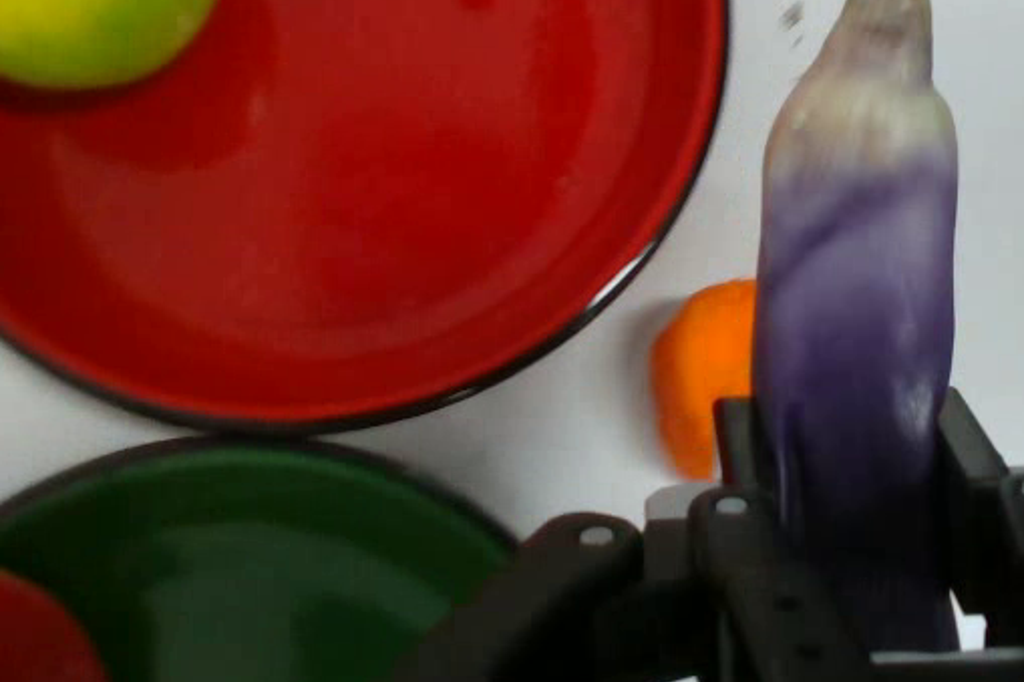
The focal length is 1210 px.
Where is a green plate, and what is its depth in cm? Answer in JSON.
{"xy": [248, 584], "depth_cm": 32.8}
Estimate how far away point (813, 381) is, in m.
0.17
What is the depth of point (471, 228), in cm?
36.0
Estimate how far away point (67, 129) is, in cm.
34.9
